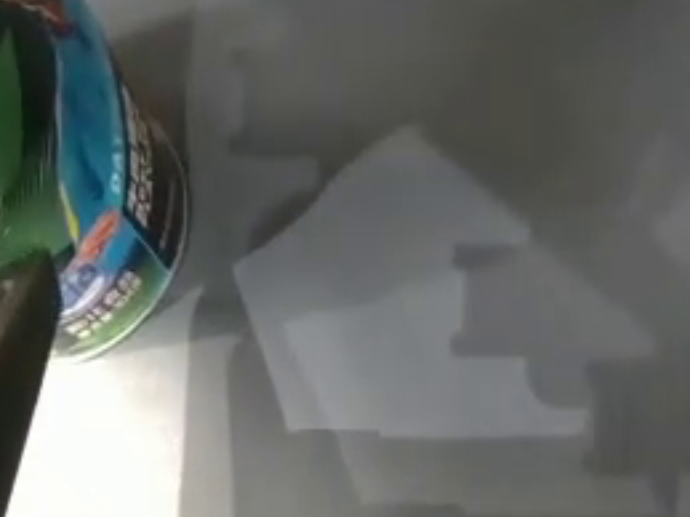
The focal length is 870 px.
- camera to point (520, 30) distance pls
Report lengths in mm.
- Roughly 219 millimeters
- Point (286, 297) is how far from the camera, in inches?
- Roughly 7.8 inches
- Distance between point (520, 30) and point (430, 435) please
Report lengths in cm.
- Roughly 10.2 centimeters
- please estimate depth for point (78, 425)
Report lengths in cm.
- Roughly 18.8 centimeters
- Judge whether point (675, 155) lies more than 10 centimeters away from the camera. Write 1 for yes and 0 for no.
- 1
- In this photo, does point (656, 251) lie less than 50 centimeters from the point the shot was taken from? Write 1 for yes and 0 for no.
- 1
